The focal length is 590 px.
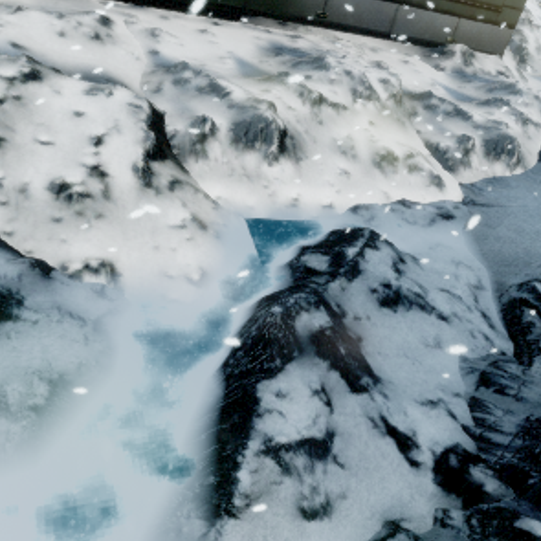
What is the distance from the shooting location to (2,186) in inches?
236

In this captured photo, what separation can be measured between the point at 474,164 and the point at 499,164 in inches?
22.3

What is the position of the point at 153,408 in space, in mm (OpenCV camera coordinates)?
(-965, 1112, 5162)

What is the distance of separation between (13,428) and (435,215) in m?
6.26

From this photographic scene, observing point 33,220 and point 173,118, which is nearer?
point 33,220

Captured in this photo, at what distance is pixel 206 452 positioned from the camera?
4632mm

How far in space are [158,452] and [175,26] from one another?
8.15 metres

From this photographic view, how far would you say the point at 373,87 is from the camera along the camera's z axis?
9798 mm

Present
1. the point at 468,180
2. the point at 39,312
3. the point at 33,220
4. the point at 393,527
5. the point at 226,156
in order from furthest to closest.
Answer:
the point at 468,180, the point at 226,156, the point at 33,220, the point at 39,312, the point at 393,527

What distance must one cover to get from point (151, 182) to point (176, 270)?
3.96 feet

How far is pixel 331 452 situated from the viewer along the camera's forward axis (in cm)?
467

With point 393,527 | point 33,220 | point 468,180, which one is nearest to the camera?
point 393,527

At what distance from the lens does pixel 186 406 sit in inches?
203

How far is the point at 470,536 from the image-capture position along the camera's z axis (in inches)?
167

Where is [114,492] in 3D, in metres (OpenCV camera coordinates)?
(-1.10, 1.56, 4.53)

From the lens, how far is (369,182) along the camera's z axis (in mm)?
8685

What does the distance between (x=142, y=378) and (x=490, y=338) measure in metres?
3.70

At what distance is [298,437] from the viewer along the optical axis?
4.62 metres

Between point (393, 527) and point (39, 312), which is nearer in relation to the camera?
point (393, 527)

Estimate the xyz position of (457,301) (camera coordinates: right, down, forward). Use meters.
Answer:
(2.18, 0.33, 6.79)

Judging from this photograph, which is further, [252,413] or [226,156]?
[226,156]

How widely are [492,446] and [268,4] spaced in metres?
9.70

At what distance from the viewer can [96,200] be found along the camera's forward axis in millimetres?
6289
